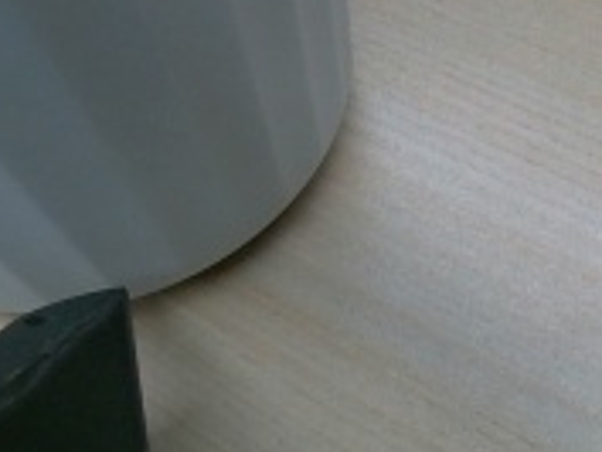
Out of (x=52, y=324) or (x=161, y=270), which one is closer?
(x=52, y=324)

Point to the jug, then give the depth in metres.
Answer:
[35,49], 0.068 metres

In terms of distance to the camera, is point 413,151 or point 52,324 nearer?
point 52,324

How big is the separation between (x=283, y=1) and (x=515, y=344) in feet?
0.178

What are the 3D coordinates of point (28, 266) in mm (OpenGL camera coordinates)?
(-30, -5, -91)

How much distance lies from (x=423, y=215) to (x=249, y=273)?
28 millimetres

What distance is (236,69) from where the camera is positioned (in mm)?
83

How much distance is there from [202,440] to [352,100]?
0.197 feet

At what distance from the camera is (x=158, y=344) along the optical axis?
10.9 centimetres

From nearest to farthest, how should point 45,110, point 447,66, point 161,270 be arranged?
point 45,110
point 161,270
point 447,66

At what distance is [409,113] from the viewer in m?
0.123

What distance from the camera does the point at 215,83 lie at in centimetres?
8.2

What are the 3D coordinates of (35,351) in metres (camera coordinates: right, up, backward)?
(-0.024, -0.012, -0.073)

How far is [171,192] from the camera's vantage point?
0.294 ft

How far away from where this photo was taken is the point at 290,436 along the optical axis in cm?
9.9

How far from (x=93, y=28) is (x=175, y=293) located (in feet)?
0.169

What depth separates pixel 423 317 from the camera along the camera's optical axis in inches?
4.11

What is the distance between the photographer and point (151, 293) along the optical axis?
113 millimetres
